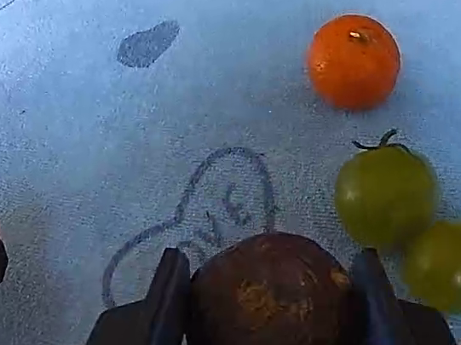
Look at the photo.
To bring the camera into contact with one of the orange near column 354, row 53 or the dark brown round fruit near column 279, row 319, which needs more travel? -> The orange
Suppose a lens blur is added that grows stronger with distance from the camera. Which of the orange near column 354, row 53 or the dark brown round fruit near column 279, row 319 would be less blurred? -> The dark brown round fruit
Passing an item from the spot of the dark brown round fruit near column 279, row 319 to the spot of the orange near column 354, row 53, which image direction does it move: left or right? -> Right
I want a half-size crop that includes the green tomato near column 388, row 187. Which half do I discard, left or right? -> Left
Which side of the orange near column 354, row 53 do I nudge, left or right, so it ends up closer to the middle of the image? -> Right
